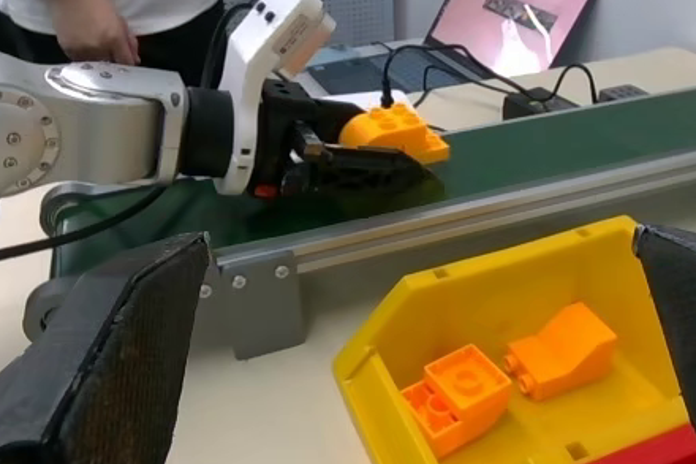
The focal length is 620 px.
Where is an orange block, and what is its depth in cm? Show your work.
Pixel: (570, 355)
Opposite edges: (545, 327), (582, 385)
Apparent size = √((582 − 545)² + (385 − 327)²) = 69 px
True size ≈ 3.6 cm
Depth = focal length × true size / apparent size = 620 × 3.6 / 69 = 32.3 cm
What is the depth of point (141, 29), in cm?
91.6
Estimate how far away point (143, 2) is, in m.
0.90
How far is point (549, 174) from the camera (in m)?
0.39
